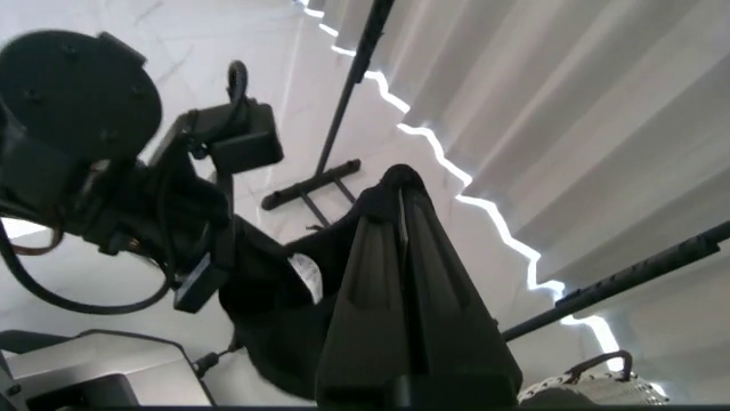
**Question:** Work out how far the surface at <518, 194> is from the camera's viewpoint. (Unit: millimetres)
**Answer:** It's 1351 millimetres away.

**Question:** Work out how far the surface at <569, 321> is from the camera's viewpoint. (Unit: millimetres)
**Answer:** It's 1282 millimetres away.

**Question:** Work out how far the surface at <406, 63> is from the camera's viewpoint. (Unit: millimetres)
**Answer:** It's 1509 millimetres away.

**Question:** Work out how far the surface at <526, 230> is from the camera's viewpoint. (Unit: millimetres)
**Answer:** It's 1352 millimetres away.

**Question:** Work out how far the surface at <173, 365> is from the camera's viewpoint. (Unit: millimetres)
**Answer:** It's 651 millimetres away.

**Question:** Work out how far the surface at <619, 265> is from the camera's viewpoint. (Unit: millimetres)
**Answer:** It's 1121 millimetres away.

